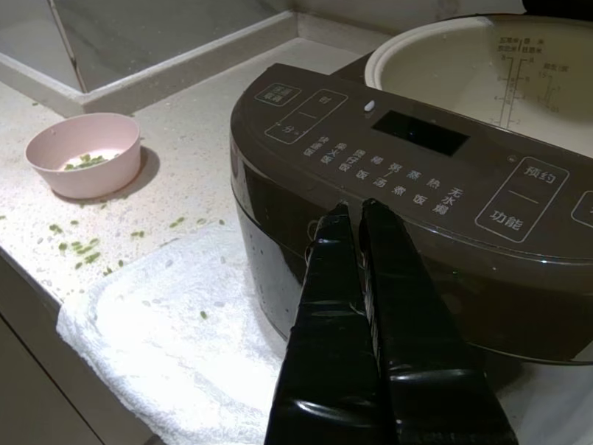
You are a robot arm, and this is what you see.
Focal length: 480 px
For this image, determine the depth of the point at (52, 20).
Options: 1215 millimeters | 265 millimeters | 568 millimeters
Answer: 568 millimeters
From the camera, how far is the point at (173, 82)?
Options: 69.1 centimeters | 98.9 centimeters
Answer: 69.1 centimeters
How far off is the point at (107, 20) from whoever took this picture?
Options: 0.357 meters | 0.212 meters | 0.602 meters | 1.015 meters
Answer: 0.602 meters
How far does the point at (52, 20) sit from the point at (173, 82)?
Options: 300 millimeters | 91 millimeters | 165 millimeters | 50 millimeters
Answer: 165 millimeters
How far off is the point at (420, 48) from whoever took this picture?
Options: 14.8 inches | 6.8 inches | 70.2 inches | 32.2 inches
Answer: 14.8 inches
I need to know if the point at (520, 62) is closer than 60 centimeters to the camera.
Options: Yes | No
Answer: Yes
